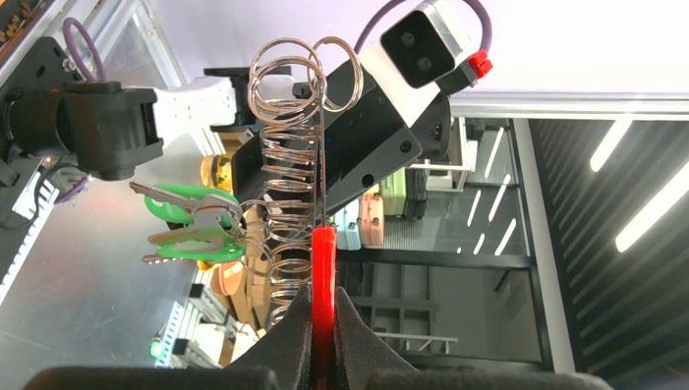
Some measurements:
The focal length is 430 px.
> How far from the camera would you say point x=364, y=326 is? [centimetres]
Its depth is about 9.4cm.
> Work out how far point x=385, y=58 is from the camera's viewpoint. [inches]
11.0in, roughly.
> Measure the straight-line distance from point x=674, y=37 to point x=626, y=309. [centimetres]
Looks like 284.7cm.
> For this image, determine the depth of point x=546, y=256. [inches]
The depth is 148.9in.
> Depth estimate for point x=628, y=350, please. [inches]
I'd say 111.9in.
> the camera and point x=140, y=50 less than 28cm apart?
no
